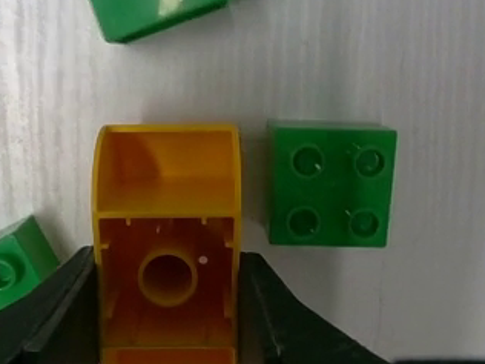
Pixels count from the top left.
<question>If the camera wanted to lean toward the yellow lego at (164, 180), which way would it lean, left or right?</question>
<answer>Left</answer>
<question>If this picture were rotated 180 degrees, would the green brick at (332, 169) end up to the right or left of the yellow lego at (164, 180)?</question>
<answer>Left</answer>
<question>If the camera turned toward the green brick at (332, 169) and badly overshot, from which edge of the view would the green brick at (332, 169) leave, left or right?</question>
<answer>Left</answer>
